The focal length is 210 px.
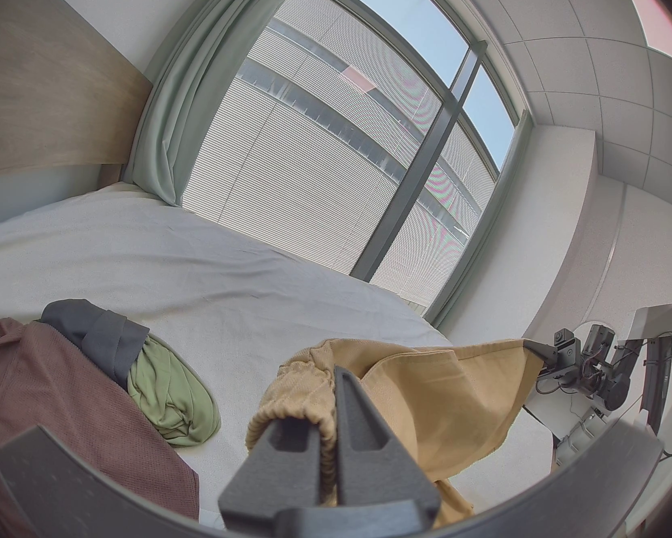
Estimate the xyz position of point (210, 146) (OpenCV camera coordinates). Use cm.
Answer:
(-62.2, -60.9, 83.6)

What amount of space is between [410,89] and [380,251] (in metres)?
1.234

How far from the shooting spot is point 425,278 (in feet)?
6.140

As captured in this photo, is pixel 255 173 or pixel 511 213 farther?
pixel 511 213

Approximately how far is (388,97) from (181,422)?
1738mm

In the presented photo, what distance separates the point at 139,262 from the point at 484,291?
2.359 metres

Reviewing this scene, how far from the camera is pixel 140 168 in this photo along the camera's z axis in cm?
61.7

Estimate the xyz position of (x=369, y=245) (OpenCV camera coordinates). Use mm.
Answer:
(253, -181, 1576)

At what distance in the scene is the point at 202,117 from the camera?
68.4 centimetres

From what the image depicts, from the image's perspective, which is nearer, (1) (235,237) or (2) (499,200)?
(1) (235,237)

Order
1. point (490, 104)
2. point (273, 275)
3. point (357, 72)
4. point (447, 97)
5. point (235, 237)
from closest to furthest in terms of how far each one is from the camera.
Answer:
point (273, 275) < point (235, 237) < point (357, 72) < point (447, 97) < point (490, 104)

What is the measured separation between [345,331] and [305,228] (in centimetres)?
81.4

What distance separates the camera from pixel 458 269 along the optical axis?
1.841m

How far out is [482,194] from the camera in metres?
1.811

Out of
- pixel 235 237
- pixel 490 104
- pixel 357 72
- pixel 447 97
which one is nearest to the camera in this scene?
pixel 235 237

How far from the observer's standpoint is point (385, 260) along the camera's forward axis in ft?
5.159

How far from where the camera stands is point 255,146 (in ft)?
3.108

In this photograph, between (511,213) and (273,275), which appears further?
(511,213)

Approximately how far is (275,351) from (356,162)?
4.058ft

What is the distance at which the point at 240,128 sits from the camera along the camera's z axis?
86.8 centimetres

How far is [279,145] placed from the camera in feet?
3.293

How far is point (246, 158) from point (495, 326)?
2.298 m

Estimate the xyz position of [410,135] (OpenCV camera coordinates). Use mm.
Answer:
(573, -991, 1351)
